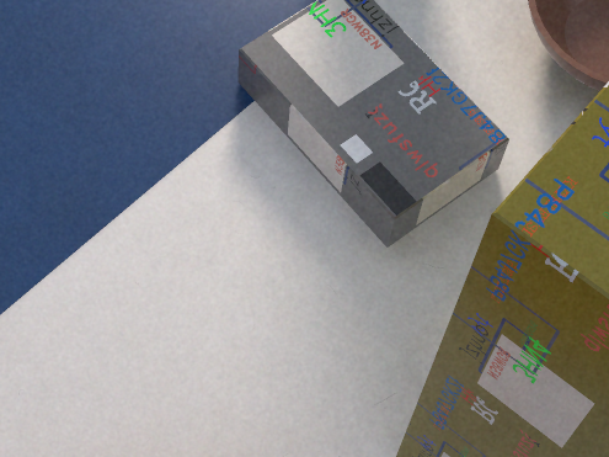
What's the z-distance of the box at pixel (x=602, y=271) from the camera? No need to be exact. 33 cm
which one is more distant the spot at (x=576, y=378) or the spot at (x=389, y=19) the spot at (x=389, y=19)
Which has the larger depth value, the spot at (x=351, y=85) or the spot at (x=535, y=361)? the spot at (x=351, y=85)
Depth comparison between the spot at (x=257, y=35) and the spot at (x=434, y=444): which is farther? the spot at (x=257, y=35)
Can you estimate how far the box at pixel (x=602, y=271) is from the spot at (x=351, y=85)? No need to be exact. 25 cm
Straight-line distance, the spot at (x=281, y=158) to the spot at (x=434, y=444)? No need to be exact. 16 cm
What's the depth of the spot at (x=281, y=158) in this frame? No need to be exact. 58 cm
